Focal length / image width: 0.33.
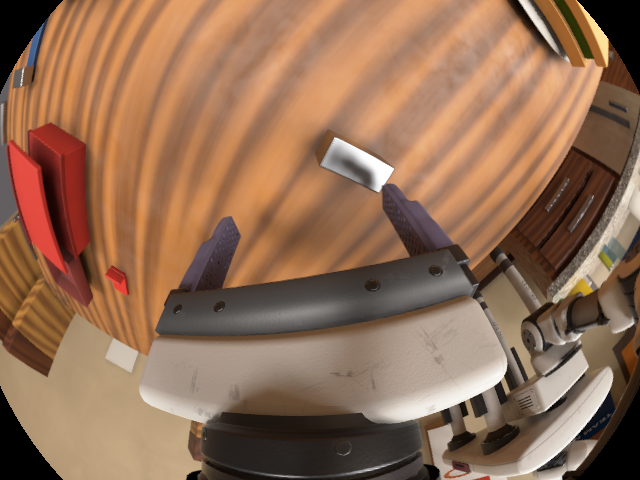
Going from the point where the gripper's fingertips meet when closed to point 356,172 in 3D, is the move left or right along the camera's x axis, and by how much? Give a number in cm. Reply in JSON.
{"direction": "right", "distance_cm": 3.7}

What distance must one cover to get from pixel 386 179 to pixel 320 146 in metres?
0.059

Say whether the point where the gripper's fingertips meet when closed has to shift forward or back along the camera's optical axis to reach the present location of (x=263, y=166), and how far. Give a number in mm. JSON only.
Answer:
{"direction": "forward", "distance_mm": 30}

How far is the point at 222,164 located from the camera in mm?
176

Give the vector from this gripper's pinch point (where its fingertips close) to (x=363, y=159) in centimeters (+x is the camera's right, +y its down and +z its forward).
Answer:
(4.2, -3.8, -0.5)

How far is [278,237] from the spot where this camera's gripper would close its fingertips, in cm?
8.9

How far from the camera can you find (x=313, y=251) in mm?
245

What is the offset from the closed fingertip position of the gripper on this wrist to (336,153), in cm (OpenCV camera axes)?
(2.2, -4.0, -0.9)

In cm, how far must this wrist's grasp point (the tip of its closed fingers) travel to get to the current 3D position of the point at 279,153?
6.6

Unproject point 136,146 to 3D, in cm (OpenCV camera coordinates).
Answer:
(-19.3, -9.8, 14.8)

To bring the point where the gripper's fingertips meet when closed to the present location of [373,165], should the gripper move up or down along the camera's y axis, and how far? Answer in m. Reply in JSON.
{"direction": "up", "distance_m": 0.035}

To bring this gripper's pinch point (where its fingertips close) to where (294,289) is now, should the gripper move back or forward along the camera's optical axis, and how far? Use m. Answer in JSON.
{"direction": "back", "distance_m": 0.086}

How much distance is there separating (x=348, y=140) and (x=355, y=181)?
3.3cm

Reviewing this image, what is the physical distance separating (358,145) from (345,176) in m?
0.030

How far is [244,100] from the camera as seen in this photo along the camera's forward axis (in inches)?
5.63

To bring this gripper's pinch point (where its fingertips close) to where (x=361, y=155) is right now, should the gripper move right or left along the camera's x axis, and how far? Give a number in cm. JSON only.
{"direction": "right", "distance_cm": 4.0}

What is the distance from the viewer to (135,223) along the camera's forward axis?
202 mm

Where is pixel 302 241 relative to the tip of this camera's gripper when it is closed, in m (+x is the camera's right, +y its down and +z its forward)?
(-0.010, 0.023, 0.085)

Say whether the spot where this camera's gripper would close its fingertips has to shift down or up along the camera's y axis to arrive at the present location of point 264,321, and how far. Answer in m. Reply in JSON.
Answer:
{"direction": "down", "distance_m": 0.045}

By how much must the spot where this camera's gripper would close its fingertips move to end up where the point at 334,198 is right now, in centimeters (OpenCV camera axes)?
(2.4, -2.0, 5.5)
